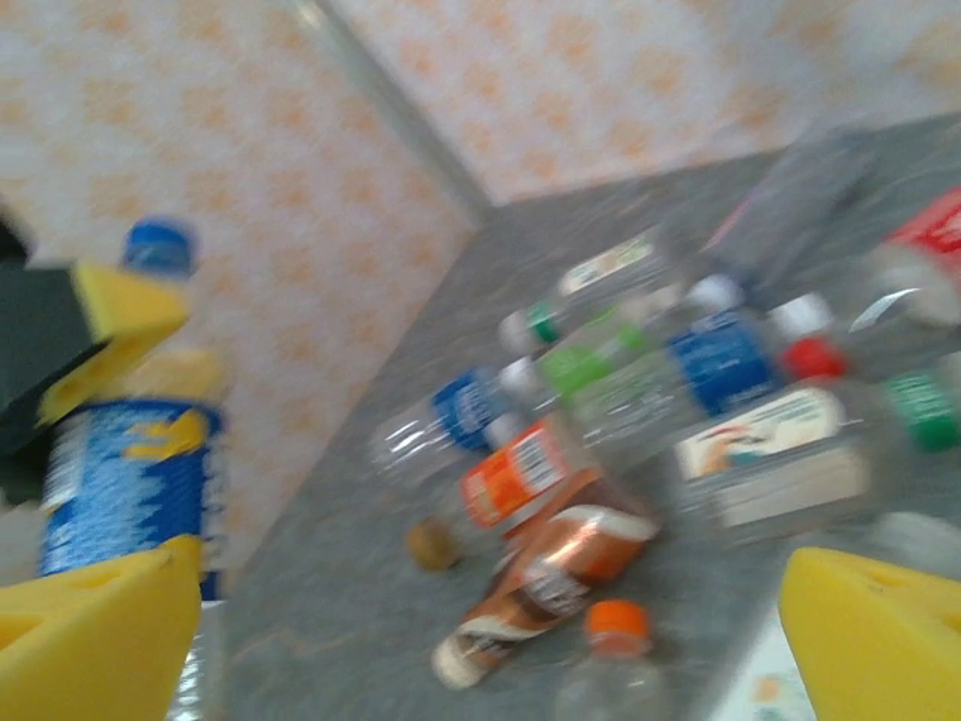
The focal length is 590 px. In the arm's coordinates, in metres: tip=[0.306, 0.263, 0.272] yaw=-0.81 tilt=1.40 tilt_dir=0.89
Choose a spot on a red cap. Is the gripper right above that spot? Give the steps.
Red cap: at (813, 356)
Spot straight below the gripper: below the picture
Error right in the picture ~ 0.072 m
Error up in the picture ~ 0.203 m
Picture right, in the arm's axes = (cos(yaw), sin(yaw)) = (cos(-0.81), sin(-0.81)) = (0.689, -0.724)
Picture up, in the arm's axes = (-sin(yaw), cos(yaw)) = (0.724, 0.689)
Move = error right * picture right + error up * picture up = 0.072 * (0.689, -0.724) + 0.203 * (0.724, 0.689) = (0.197, 0.088) m
Target = tip + move = (0.306, 0.263) + (0.197, 0.088) = (0.503, 0.351) m
Length of the move = sqrt(0.197**2 + 0.088**2) = 0.216 m
Lined up (within 0.02 m)? 0.216 >= 0.02, so no
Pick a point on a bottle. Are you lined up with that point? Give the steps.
Bottle: at (469, 416)
Spot straight below the gripper: below the picture
Error right in the picture ~ -0.166 m
Error up in the picture ~ 0.296 m
Picture right, in the arm's axes = (cos(yaw), sin(yaw)) = (cos(-0.81), sin(-0.81)) = (0.689, -0.724)
Picture up, in the arm's axes = (-sin(yaw), cos(yaw)) = (0.724, 0.689)
Move = error right * picture right + error up * picture up = -0.166 * (0.689, -0.724) + 0.296 * (0.724, 0.689) = (0.100, 0.324) m
Target = tip + move = (0.306, 0.263) + (0.100, 0.324) = (0.406, 0.587) m
Length of the move = sqrt(0.100**2 + 0.324**2) = 0.339 m
Lined up (within 0.02 m)? 0.339 >= 0.02, so no
